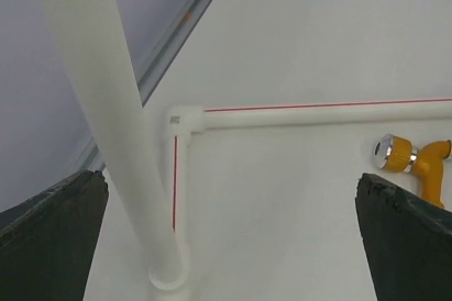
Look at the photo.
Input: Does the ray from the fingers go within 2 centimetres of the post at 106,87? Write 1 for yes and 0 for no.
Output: 0
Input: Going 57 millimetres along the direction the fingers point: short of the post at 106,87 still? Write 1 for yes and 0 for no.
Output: 0
